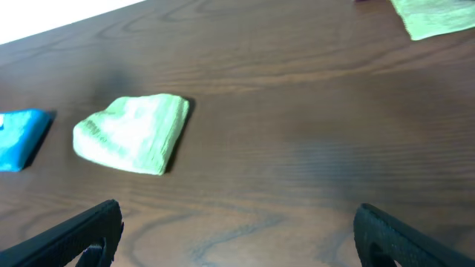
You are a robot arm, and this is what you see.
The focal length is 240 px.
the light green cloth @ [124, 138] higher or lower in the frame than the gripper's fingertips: higher
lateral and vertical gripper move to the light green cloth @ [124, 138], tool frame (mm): 159 to the left, then 77 down
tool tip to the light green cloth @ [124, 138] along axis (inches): 9.2
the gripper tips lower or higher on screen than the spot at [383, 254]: higher
